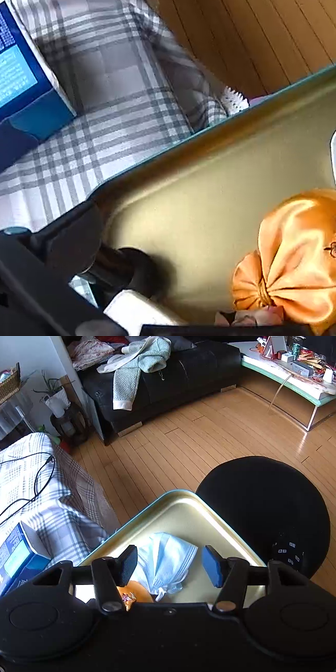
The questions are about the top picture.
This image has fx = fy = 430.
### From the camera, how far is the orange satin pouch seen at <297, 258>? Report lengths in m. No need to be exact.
0.21 m

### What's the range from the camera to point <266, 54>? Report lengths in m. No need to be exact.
0.77 m

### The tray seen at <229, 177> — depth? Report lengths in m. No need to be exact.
0.27 m

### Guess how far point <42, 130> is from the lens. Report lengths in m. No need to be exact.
0.30 m

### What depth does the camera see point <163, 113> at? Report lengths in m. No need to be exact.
0.32 m

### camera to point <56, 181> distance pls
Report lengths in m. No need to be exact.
0.30 m

